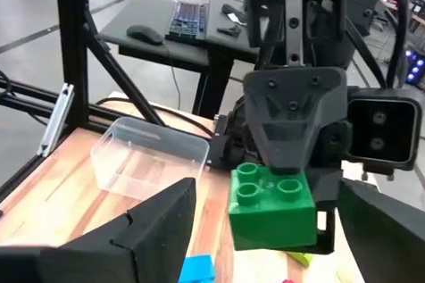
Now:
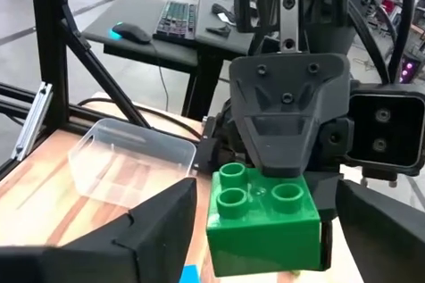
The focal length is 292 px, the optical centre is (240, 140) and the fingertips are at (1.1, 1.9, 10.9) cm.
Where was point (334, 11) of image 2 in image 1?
[333, 29]
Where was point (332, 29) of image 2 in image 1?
[333, 43]
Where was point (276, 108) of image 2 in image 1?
[283, 114]
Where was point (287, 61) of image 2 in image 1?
[293, 74]
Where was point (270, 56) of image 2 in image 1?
[278, 70]
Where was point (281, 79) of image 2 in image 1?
[288, 89]
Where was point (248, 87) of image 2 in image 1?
[260, 96]
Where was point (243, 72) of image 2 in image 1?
[255, 84]
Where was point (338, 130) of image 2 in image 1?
[338, 131]
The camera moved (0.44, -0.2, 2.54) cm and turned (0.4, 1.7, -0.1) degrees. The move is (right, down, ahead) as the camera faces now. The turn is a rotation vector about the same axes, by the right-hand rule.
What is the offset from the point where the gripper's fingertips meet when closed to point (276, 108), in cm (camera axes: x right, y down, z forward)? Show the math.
Match in image 1: (283, 114)
Lens distortion: small
With the camera's turn undone = (283, 114) rotated by (-0.4, -1.7, 0.1) degrees = (274, 116)
Shift in y = 116 - 108 = 8 px, too small to triangulate
Depth by eye ~ 12.8 cm
Right of the camera = (x - centre x) * depth / focal length = (276 - 240) * 12.8 / 292 = 1.6 cm
Down from the camera = (y - centre y) * depth / focal length = (108 - 140) * 12.8 / 292 = -1.4 cm
Offset = (right, down, depth) - fingertips = (1.6, -1.4, 12.8) - (1.1, 1.9, 10.9) = (0.5, -3.3, 1.9) cm
If I closed now, would that point be between the fingertips? no
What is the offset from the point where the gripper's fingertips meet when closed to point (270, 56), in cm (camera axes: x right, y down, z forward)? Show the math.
Match in image 1: (278, 70)
Lens distortion: small, but the parallax is too slight for a reliable depth
Depth by eye ~ 14.6 cm
Right of the camera = (x - centre x) * depth / focal length = (270 - 240) * 14.6 / 292 = 1.5 cm
Down from the camera = (y - centre y) * depth / focal length = (56 - 140) * 14.6 / 292 = -4.2 cm
Offset = (right, down, depth) - fingertips = (1.5, -4.2, 14.6) - (1.1, 1.9, 10.9) = (0.4, -6.1, 3.7) cm
If I closed now, would that point be between the fingertips? no
